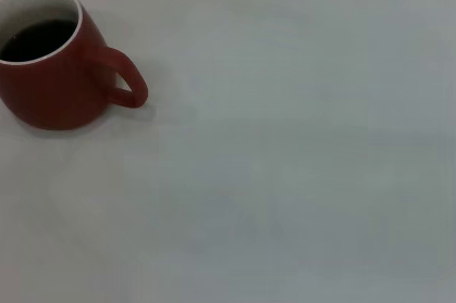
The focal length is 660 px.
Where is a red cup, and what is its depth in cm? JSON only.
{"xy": [60, 90], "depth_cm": 52.1}
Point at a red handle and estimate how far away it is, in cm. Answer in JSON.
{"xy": [103, 55], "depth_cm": 51.4}
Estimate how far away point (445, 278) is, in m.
0.507
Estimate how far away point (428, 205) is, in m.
0.537
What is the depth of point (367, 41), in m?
0.618
